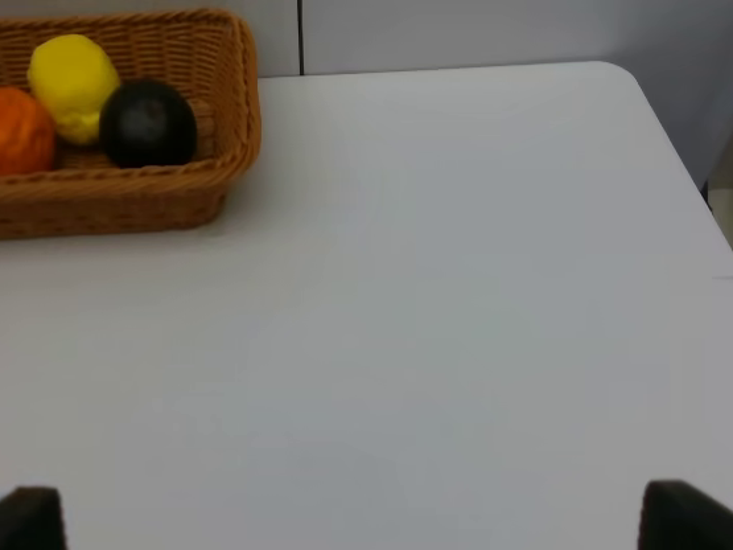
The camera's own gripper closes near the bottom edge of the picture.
- Is the dark green round fruit at x=148, y=122 positioned less than 70 cm from the arm's fingertips? Write 1 for yes and 0 for no.
- 1
